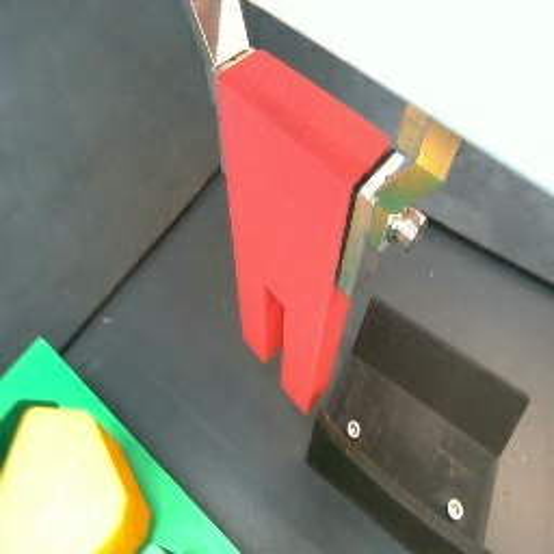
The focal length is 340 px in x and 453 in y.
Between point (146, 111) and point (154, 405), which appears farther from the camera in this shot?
point (146, 111)

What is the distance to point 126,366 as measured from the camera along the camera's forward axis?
28.8 centimetres

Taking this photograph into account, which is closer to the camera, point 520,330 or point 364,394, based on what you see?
point 364,394

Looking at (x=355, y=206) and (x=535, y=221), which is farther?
(x=535, y=221)

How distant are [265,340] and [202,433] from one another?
8.0 cm

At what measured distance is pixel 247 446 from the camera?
0.26 m

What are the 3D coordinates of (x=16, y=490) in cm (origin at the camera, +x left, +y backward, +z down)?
(11.4, -15.1, 7.1)

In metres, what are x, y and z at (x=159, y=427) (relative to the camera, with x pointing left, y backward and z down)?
(0.087, -0.265, 0.087)

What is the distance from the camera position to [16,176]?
0.889ft

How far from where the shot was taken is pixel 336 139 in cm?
12.4

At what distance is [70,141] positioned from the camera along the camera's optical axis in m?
0.29

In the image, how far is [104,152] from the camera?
31.3cm

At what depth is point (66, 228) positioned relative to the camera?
292 mm

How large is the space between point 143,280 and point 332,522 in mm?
229

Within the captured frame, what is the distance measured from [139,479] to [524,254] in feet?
1.17

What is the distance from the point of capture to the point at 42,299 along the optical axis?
0.28 m

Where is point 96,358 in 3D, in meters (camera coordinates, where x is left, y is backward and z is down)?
(0.151, -0.292, 0.051)

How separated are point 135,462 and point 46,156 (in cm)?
20.9

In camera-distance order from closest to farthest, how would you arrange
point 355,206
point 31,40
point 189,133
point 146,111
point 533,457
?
point 355,206 < point 533,457 < point 31,40 < point 146,111 < point 189,133

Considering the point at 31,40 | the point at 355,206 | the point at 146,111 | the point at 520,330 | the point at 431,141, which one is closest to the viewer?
the point at 431,141

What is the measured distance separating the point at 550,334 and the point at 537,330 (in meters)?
0.01

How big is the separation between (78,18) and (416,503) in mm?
388

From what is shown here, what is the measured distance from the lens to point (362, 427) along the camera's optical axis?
25.7 cm
